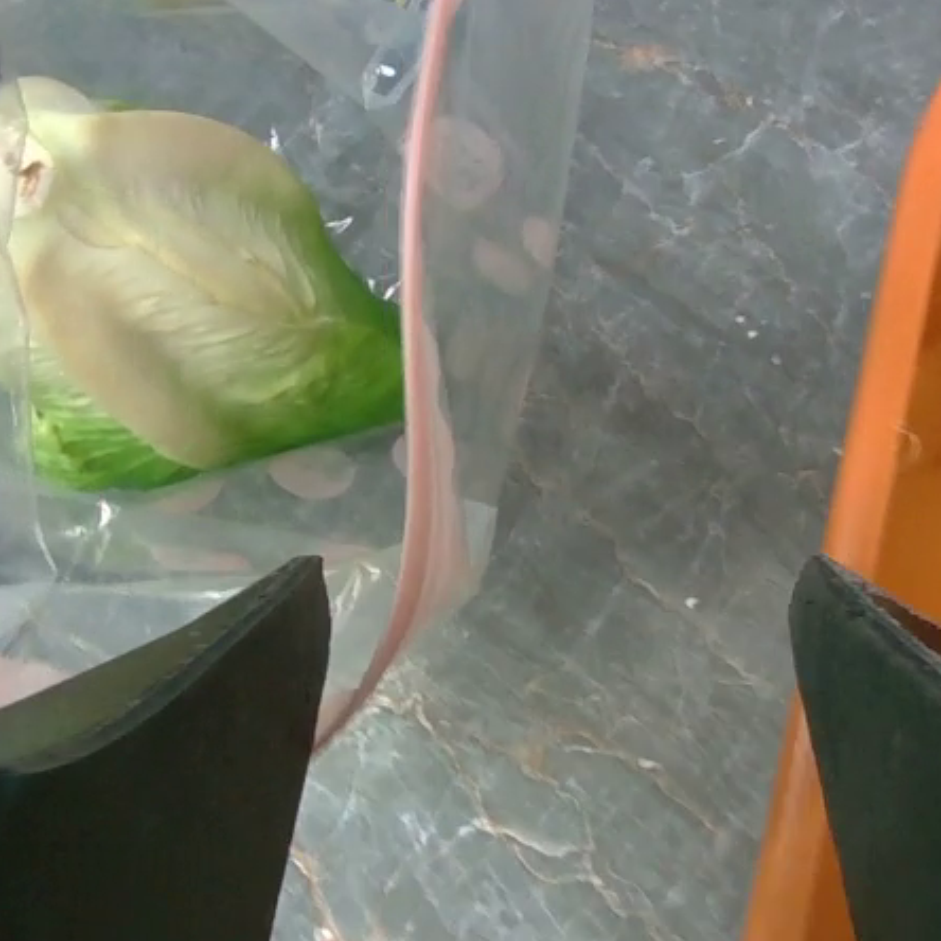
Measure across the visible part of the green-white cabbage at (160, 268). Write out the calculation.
True span ~ 10.0 cm
Opposite edges: (117, 108), (215, 468)
Span in pixels = sqrt((215 - 117)**2 + (468 - 108)**2) = 373 px
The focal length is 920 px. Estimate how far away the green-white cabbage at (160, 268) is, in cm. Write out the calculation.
Depth = focal length * true span / span in pixels = 920 * 10.0 / 373 = 24.7 cm
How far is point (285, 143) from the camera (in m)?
0.40
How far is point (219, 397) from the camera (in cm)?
25.2
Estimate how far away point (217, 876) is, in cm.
10.1
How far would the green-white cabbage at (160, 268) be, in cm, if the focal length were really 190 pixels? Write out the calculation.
Depth = focal length * true span / span in pixels = 190 * 10.0 / 373 = 5.1 cm
